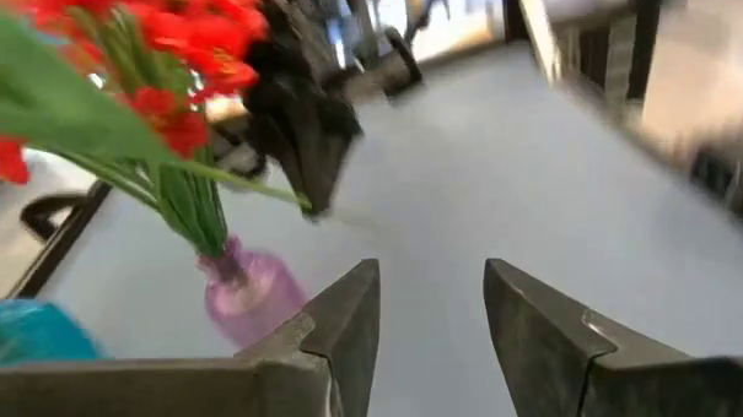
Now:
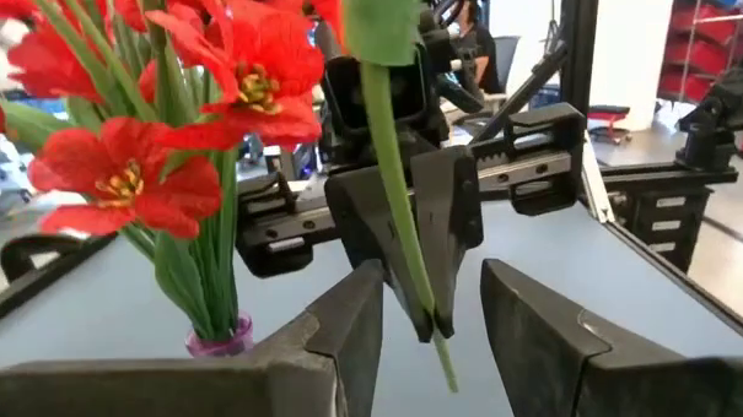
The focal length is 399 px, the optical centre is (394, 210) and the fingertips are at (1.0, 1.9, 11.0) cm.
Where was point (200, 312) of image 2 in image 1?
[196, 231]
